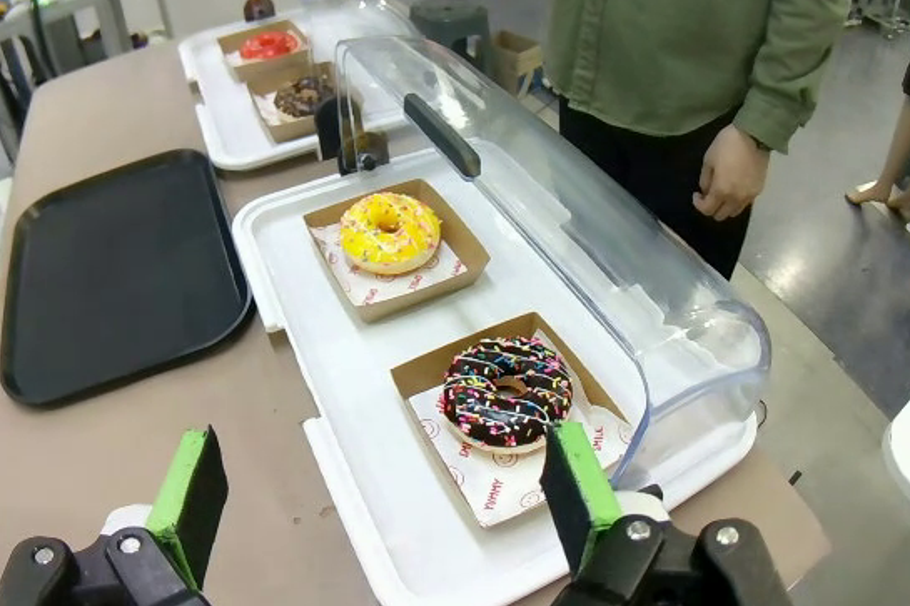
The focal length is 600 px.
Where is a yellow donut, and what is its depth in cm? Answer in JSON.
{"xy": [389, 231], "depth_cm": 56.9}
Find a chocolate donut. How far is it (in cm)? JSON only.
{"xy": [505, 423], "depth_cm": 39.9}
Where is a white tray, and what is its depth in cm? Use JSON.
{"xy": [441, 570], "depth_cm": 35.5}
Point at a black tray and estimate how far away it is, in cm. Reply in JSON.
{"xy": [126, 281], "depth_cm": 56.8}
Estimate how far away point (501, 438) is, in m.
0.40
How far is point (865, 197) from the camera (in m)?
1.65
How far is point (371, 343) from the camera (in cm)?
49.9
